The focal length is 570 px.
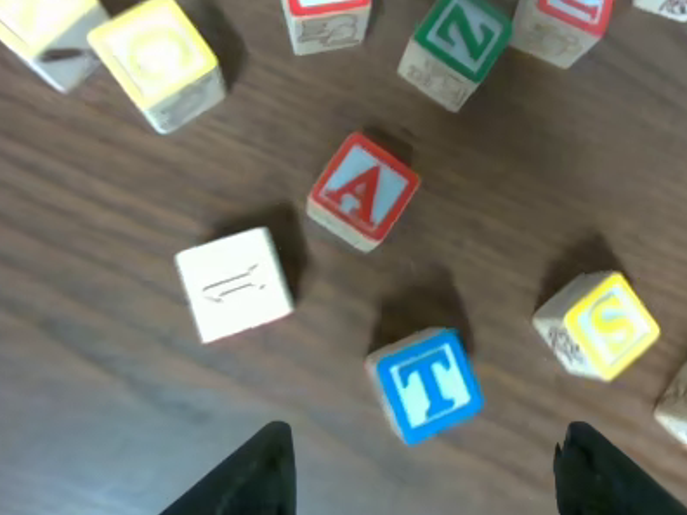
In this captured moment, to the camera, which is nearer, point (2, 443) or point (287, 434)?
point (287, 434)

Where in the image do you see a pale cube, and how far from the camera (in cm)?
(235, 285), 18.6 cm

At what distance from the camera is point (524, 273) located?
0.226 metres

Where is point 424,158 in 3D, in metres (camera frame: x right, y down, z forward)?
(0.033, -0.040, 0.227)

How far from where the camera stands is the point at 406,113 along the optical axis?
0.749 feet

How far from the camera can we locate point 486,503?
216 millimetres

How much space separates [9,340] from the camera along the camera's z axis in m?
0.209

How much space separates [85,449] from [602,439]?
0.603ft

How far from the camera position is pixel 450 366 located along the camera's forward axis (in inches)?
7.45

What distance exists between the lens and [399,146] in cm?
22.7

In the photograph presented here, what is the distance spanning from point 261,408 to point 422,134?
0.123 m

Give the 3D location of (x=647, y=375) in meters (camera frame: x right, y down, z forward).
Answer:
(0.131, 0.051, 0.226)

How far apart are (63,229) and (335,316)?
10.1 cm

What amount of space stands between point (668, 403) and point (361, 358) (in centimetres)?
13.0

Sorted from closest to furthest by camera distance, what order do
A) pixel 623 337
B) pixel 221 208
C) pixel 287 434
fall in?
1. pixel 287 434
2. pixel 623 337
3. pixel 221 208

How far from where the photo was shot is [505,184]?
22.9cm

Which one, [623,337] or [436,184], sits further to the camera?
[436,184]

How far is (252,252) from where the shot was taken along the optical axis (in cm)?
18.7
